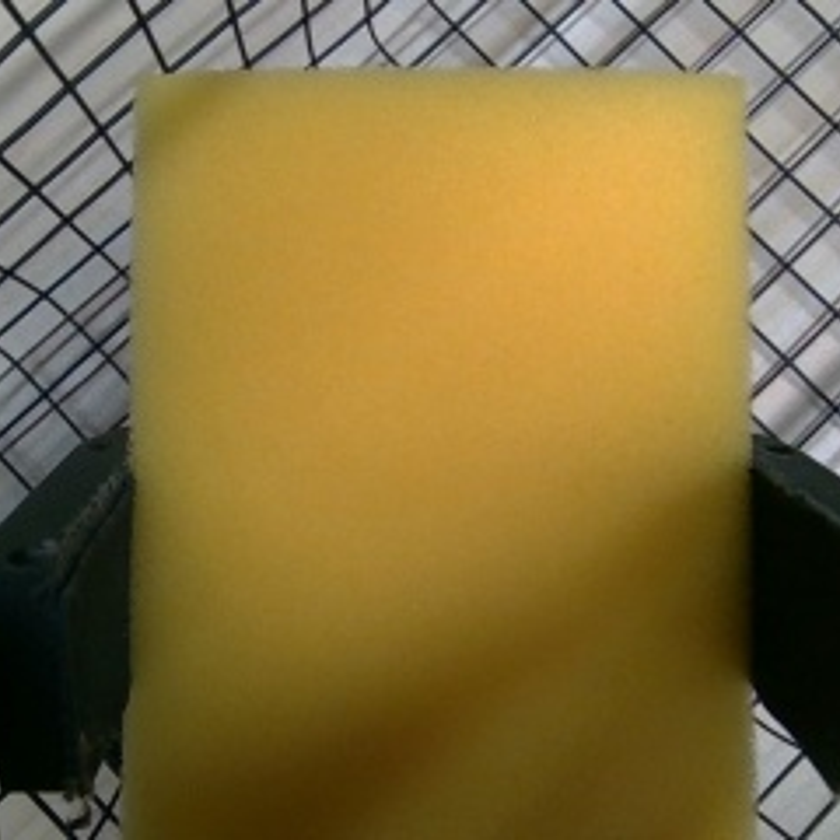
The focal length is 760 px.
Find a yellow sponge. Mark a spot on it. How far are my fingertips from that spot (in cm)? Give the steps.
Where the fingertips would meet: pixel (425, 470), depth ≈ 11.4 cm
Yellow sponge: pixel (442, 460), depth ≈ 7.7 cm
Forward = object depth − fingertip depth = 7.7 − 11.4 = -3.7 cm
Right of the fingertips ≈ -0.1 cm
Down from the fingertips ≈ -0.3 cm
Total distance = √(forward² + right² + down²) = √((-3.7)² + (-0.1)² + (-0.3)²) = 3.7 cm
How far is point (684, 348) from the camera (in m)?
0.078
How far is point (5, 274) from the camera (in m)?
0.122
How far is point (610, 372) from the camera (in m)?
0.077
